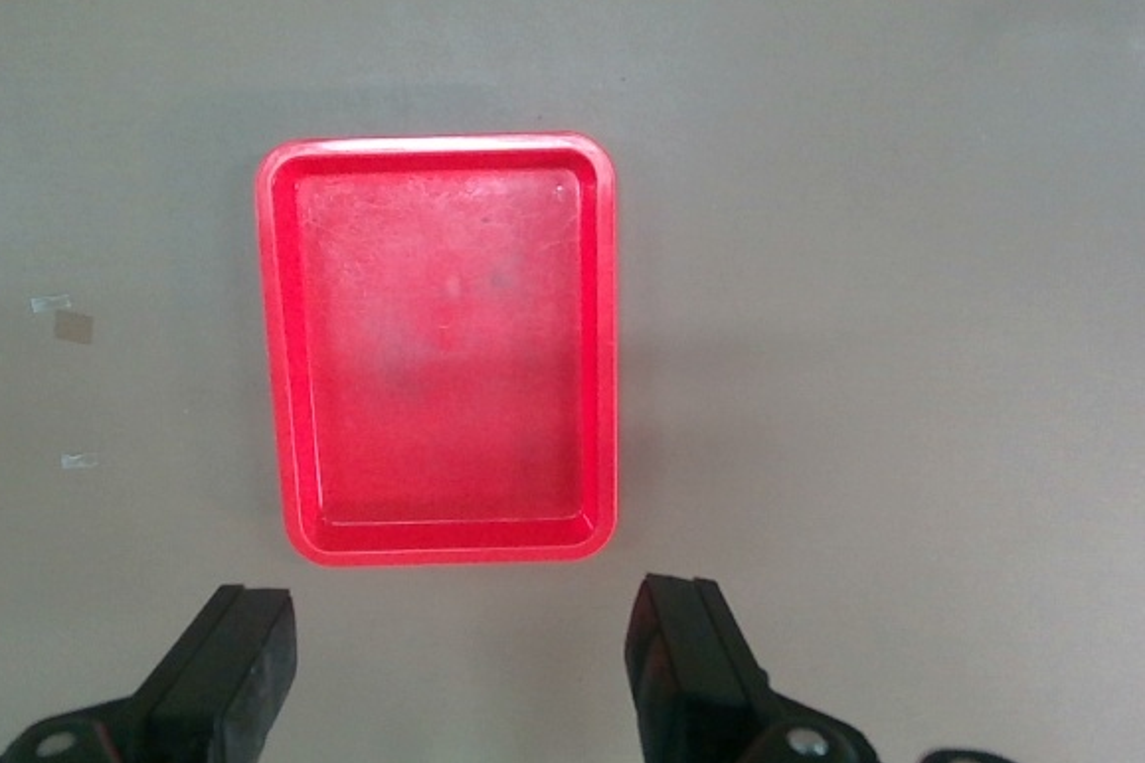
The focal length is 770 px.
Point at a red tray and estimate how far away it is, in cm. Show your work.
Pixel: (440, 267)
Edges: (434, 139), (446, 560)
Size in the image = √((446 − 434)² + (560 − 139)²) = 421 px
True size ≈ 32.7 cm
Distance = focal length × true size ÷ size in the image = 770 × 32.7 ÷ 421 = 59.8 cm
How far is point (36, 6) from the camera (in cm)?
55.9
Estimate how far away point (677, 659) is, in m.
0.206
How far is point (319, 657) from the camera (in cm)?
66.3
